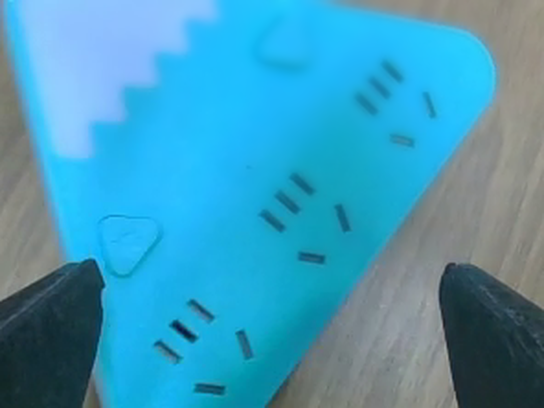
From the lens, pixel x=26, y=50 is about 17.0 cm away.
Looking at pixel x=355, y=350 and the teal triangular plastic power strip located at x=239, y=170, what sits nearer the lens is the teal triangular plastic power strip located at x=239, y=170.
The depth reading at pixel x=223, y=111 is 18.2 cm.
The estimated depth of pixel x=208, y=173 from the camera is 18.0 cm.
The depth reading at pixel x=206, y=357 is 17.7 cm.
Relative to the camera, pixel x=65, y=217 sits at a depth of 17.0 cm.
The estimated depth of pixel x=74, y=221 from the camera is 17.0 cm.
